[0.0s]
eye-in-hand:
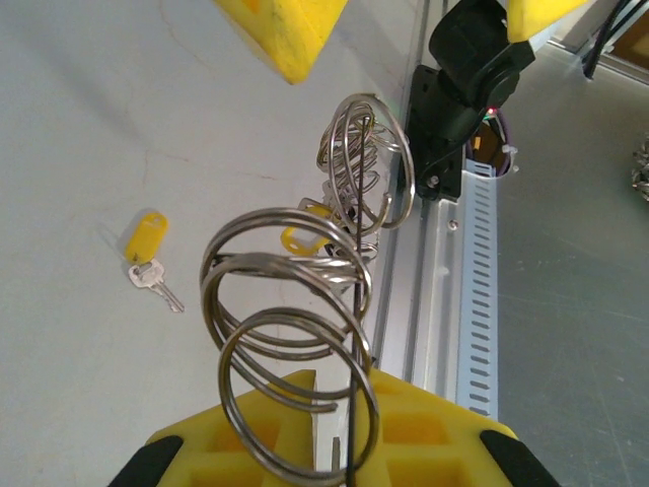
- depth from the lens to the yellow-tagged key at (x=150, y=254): 31.5 cm.
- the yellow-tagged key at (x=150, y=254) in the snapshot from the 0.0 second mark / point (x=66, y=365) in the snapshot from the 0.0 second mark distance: 9.6 cm.
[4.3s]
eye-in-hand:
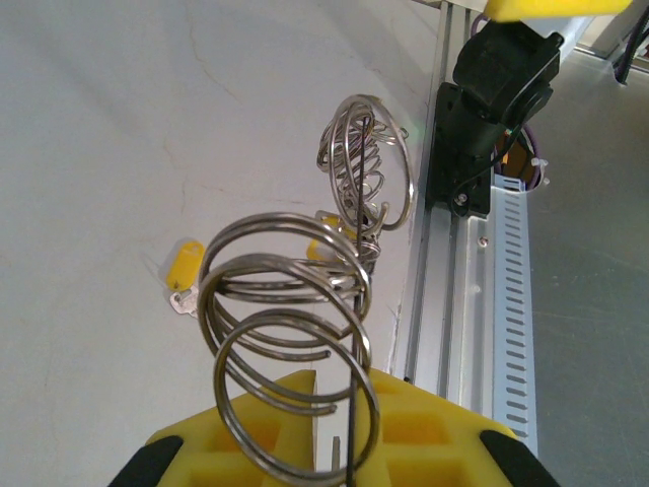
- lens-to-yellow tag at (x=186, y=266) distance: 34.0 cm.
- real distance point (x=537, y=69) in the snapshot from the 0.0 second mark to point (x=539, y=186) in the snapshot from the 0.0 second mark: 23.5 cm.
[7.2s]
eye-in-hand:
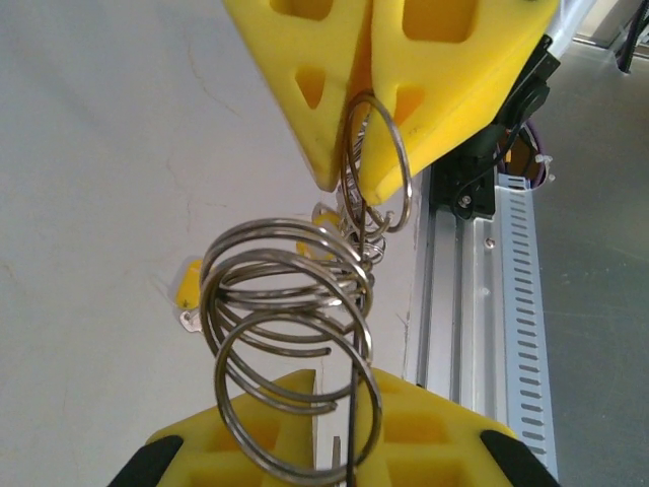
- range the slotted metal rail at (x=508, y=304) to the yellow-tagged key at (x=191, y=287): 29.3 cm.
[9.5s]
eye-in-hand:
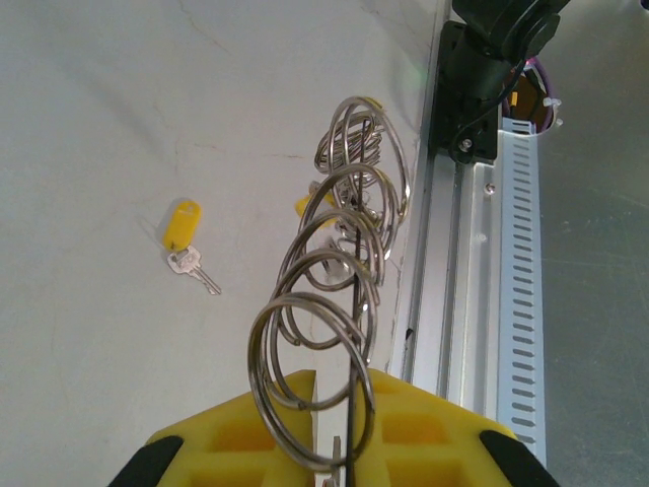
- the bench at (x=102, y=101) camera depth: 38.3 cm.
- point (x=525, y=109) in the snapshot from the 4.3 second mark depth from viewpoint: 35.7 cm.
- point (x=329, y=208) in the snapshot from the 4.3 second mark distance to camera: 40.0 cm.
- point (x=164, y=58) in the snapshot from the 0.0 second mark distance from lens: 41.7 cm.
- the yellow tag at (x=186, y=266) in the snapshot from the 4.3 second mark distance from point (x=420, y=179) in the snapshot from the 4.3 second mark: 26.1 cm.
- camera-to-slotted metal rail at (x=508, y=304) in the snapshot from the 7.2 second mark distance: 37.9 cm.
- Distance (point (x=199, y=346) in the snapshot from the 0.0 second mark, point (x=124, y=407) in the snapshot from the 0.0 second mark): 6.2 cm.
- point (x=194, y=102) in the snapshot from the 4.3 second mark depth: 43.6 cm.
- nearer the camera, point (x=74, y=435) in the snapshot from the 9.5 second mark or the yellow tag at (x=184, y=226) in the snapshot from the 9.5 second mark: Point (x=74, y=435) in the snapshot from the 9.5 second mark.
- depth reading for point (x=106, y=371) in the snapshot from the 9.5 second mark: 28.8 cm.
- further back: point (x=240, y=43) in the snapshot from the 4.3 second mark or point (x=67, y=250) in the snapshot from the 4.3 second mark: Point (x=240, y=43) in the snapshot from the 4.3 second mark.
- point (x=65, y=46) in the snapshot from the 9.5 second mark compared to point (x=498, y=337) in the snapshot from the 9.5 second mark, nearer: Point (x=498, y=337) in the snapshot from the 9.5 second mark.
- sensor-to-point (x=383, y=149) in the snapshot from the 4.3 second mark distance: 45.1 cm.
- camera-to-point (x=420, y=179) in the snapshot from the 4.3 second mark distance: 44.0 cm.
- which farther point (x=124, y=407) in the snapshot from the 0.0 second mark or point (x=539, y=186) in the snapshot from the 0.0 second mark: Point (x=539, y=186) in the snapshot from the 0.0 second mark.
